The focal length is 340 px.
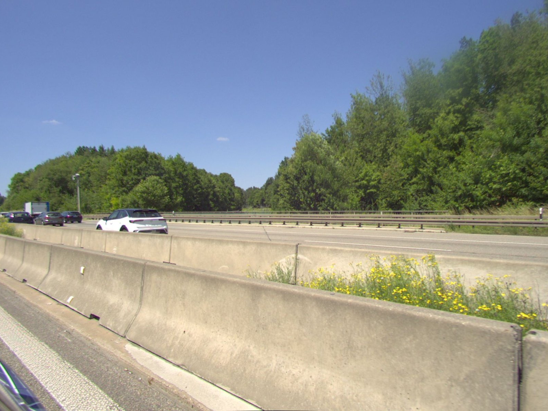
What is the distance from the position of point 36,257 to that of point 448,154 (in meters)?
30.8

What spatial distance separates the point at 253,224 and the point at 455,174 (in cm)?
1735

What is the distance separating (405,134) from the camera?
42.4 m

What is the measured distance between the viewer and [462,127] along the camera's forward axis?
3384 centimetres

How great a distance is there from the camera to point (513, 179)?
23.5m

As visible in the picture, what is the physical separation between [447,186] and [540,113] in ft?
27.2

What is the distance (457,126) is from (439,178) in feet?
23.8

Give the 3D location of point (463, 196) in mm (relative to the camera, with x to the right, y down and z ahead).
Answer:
(14943, -669, 26813)

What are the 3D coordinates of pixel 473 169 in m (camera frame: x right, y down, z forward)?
(15.11, -2.66, 25.69)

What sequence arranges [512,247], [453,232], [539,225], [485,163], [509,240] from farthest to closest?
[485,163]
[453,232]
[539,225]
[509,240]
[512,247]

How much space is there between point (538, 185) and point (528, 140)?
162 inches

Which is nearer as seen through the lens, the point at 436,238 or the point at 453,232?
the point at 436,238

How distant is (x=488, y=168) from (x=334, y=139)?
150 ft

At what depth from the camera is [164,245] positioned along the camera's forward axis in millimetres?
7563

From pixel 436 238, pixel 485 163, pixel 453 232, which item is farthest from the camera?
pixel 485 163

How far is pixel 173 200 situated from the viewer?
59.5 metres

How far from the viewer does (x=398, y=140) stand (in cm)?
3957

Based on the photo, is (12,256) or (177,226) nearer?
(12,256)

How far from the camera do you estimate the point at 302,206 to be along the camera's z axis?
3458 centimetres

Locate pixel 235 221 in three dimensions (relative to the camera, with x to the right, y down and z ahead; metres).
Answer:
(-3.44, 1.36, 30.51)

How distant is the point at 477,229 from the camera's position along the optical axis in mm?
17493

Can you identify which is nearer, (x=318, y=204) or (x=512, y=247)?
(x=512, y=247)

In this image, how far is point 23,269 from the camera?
23.3ft
